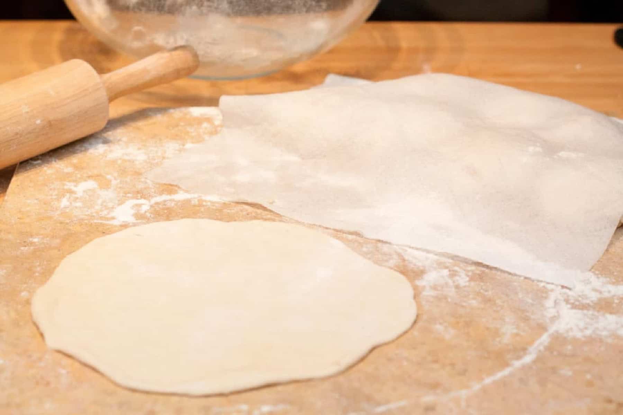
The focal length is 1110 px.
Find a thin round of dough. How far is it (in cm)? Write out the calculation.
Position in the image: (218, 306)
Opposite edges: (32, 306), (415, 303)
Span in pixels = √((415 - 32)² + (306 - 303)²) = 383 px
Physical span ≈ 21.5 cm
Depth = focal length × physical span / span in pixels = 1110 × 21.5 / 383 = 62.3 cm
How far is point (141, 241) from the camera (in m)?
0.682
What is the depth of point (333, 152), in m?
0.791
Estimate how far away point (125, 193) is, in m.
0.746
